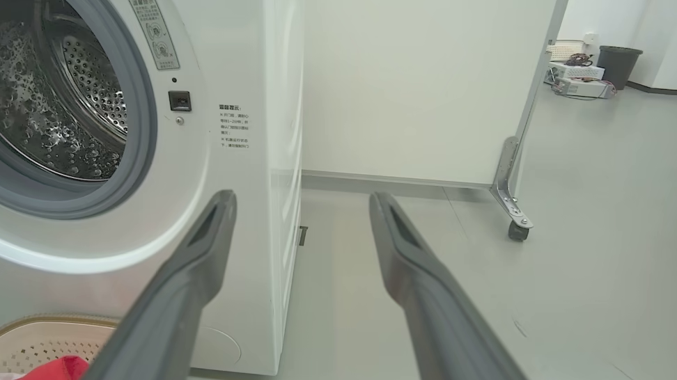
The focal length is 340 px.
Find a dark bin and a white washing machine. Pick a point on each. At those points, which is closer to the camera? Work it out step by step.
Dark bin: pixel (619, 57), depth ~ 209.9 cm
White washing machine: pixel (74, 57), depth ~ 63.8 cm
Compare the depths: 63.8 < 209.9
Closer: white washing machine
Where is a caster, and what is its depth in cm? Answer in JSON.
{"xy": [517, 231], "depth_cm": 81.4}
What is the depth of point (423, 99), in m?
0.839
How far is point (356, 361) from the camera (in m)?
0.543
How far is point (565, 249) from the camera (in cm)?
79.0
